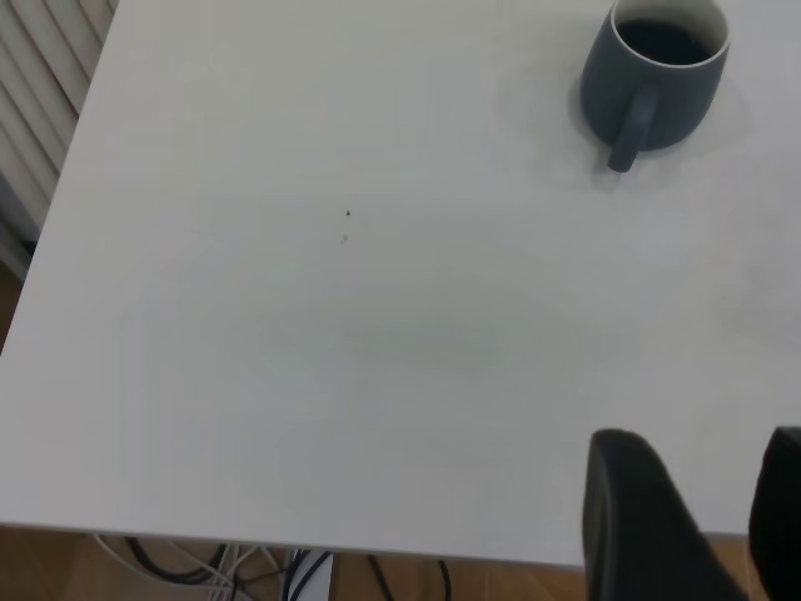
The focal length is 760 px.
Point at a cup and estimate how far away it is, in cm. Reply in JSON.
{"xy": [655, 70], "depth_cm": 50.1}
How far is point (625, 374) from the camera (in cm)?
49.3
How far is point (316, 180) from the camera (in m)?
0.565
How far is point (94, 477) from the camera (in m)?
0.477
